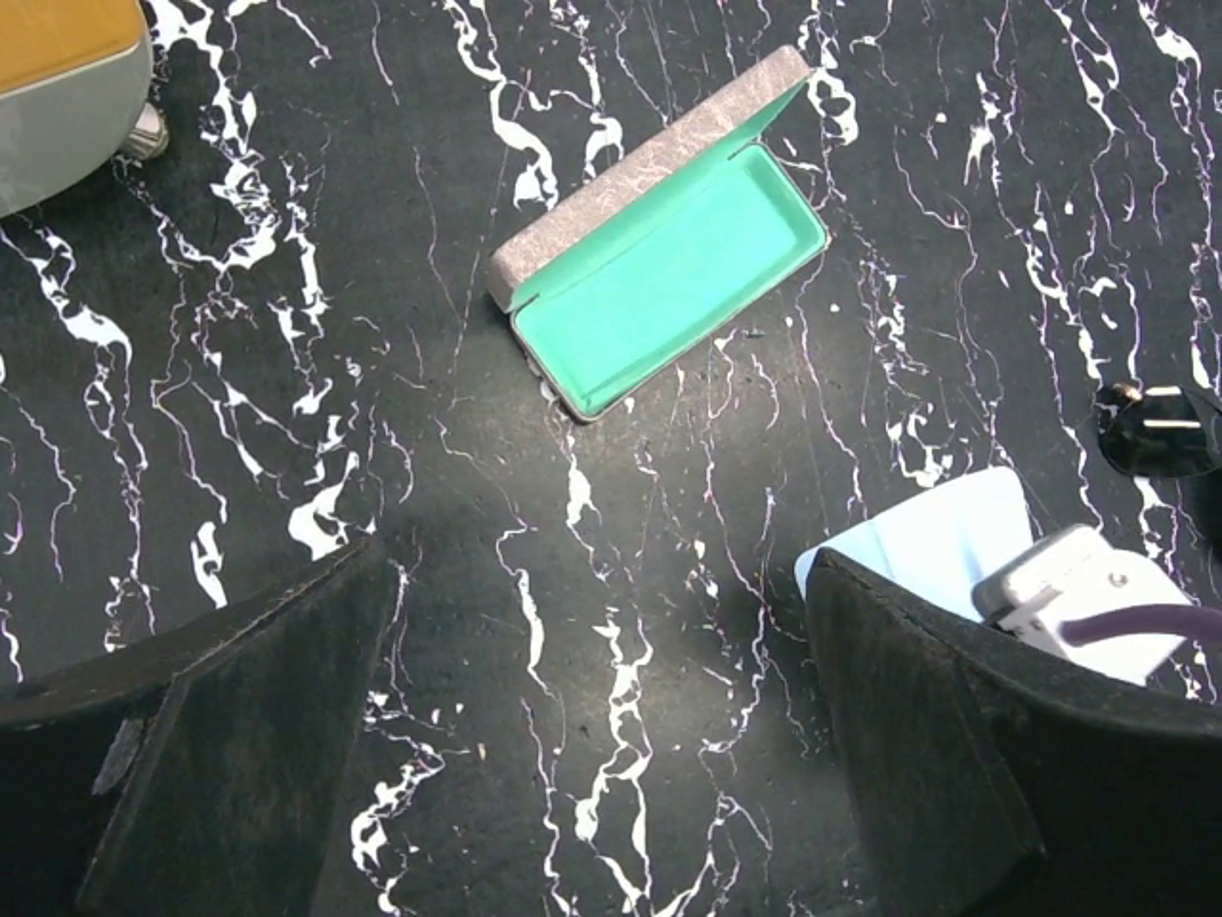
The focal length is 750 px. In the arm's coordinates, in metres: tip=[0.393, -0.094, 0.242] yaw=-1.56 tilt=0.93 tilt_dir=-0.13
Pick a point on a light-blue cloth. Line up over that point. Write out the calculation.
Light-blue cloth: pixel (961, 530)
Spot straight below the gripper: (514, 522)
Offset right in the picture ≈ 0.242 m
Offset up in the picture ≈ -0.005 m
Picture right, in the arm's axes = (cos(yaw), sin(yaw)) = (cos(-1.56), sin(-1.56)) = (0.011, -1.000)
Picture up, in the arm's axes = (-sin(yaw), cos(yaw)) = (1.000, 0.011)
Move = offset right × picture right + offset up × picture up = 0.242 × (0.011, -1.000) + (-0.005) × (1.000, 0.011) = (-0.002, -0.242) m
New position = tip + move = (0.393, -0.094) + (-0.002, -0.242) = (0.391, -0.336) m
Length of the move = √((-0.002)² + (-0.242)²) = 0.242 m
Lined up already (within 0.02 m)? 0.242 ≥ 0.02, so no
